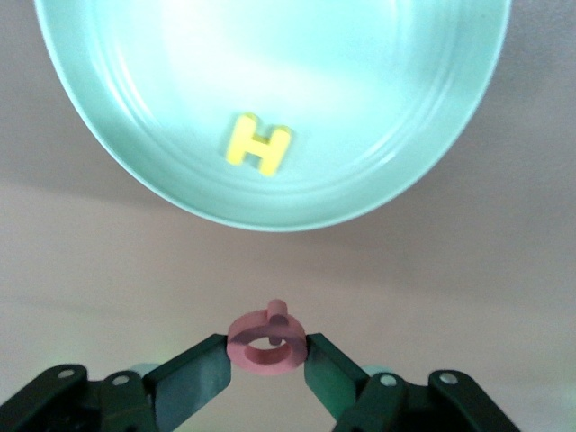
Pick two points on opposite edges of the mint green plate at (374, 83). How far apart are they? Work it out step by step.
Actual size ≈ 19.2 cm
Edges: (81, 115), (471, 115)
Size in the image = 471 - 81 = 390 px
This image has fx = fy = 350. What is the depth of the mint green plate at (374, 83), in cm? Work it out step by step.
Depth = focal length * actual size / size in the image = 350 * 19.2 / 390 = 17.2 cm
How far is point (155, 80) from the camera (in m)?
0.181
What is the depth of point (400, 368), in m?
0.373
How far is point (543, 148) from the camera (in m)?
0.213
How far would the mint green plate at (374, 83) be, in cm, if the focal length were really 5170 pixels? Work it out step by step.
Depth = focal length * actual size / size in the image = 5170 * 19.2 / 390 = 254.5 cm
